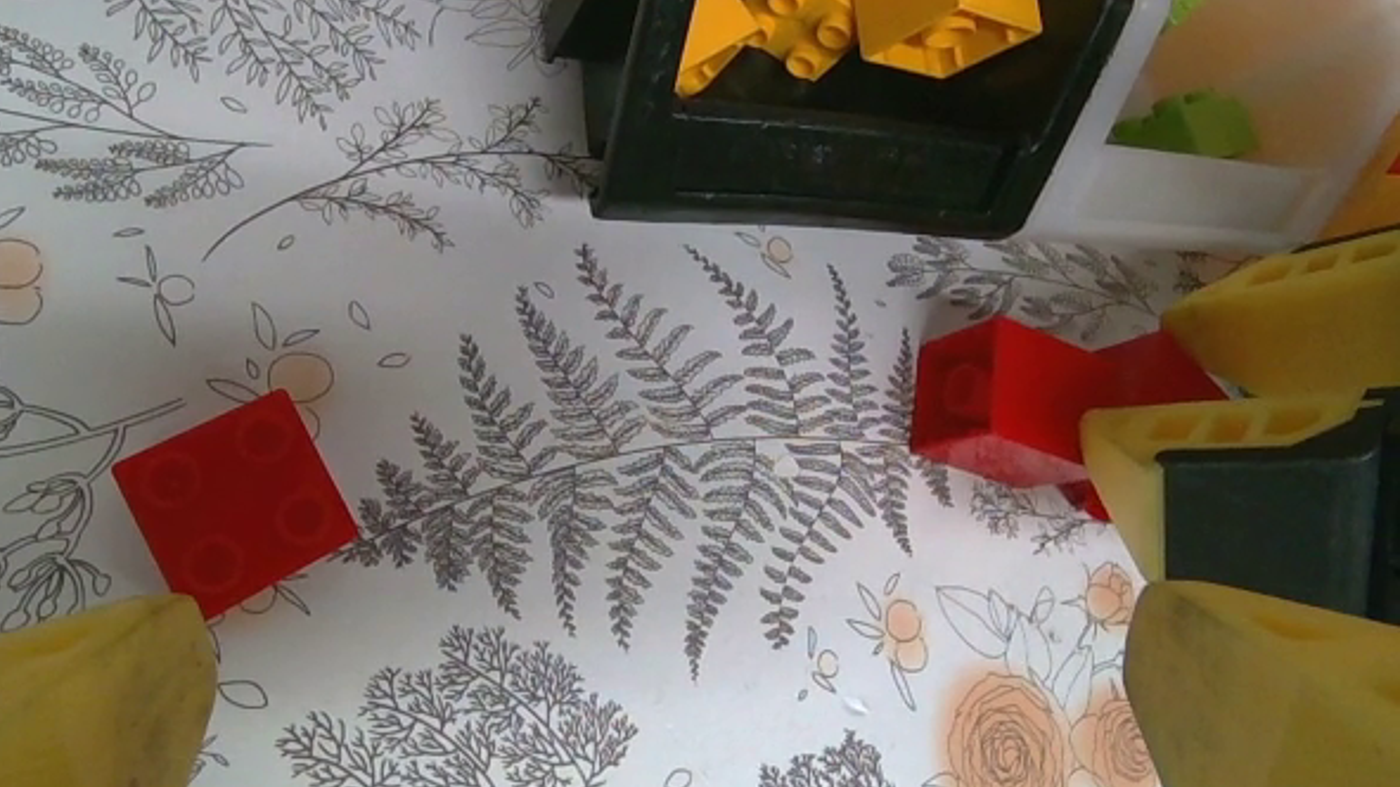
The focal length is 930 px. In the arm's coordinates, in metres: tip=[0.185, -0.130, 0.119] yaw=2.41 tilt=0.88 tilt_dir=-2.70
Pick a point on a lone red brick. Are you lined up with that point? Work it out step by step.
Lone red brick: at (238, 498)
Where the gripper would land if lowered straight down: (442, 629)
Gap right in the image ≈ -0.041 m
Gap up in the image ≈ 0.022 m
Image right, in the arm's axes = (cos(yaw), sin(yaw)) = (cos(2.41), sin(2.41)) = (-0.744, 0.668)
Image up, in the arm's axes = (-sin(yaw), cos(yaw)) = (-0.668, -0.744)
Move = gap right × image right + gap up × image up = -0.041 × (-0.744, 0.668) + 0.022 × (-0.668, -0.744) = (0.016, -0.044) m
New position = tip + move = (0.185, -0.130) + (0.016, -0.044) = (0.201, -0.174) m
Length of the move = √(0.016² + (-0.044)²) = 0.047 m
Lined up (within 0.02 m)? 0.047 ≥ 0.02, so no
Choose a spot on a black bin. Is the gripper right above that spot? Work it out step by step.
Black bin: at (832, 174)
Where the gripper would land if lowered straight down: (442, 629)
Gap right in the image ≈ 0.078 m
Gap up in the image ≈ 0.100 m
Image right, in the arm's axes = (cos(yaw), sin(yaw)) = (cos(2.41), sin(2.41)) = (-0.744, 0.668)
Image up, in the arm's axes = (-sin(yaw), cos(yaw)) = (-0.668, -0.744)
Move = gap right × image right + gap up × image up = 0.078 × (-0.744, 0.668) + 0.100 × (-0.668, -0.744) = (-0.125, -0.022) m
New position = tip + move = (0.185, -0.130) + (-0.125, -0.022) = (0.060, -0.152) m
Length of the move = √((-0.125)² + (-0.022)²) = 0.127 m
Lined up (within 0.02 m)? 0.127 ≥ 0.02, so no
